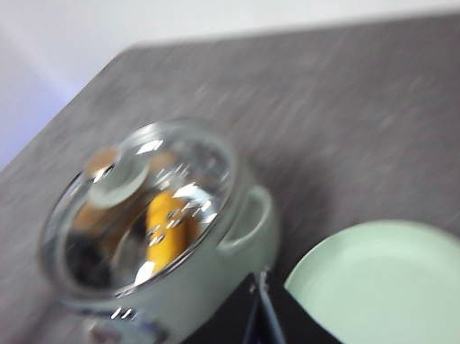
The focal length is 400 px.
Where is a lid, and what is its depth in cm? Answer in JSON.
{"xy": [148, 196], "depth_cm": 53.2}
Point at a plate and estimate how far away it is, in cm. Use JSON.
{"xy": [397, 288], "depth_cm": 39.6}
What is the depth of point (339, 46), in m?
0.722
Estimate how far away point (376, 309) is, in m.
0.391
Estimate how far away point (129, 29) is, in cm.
108.2
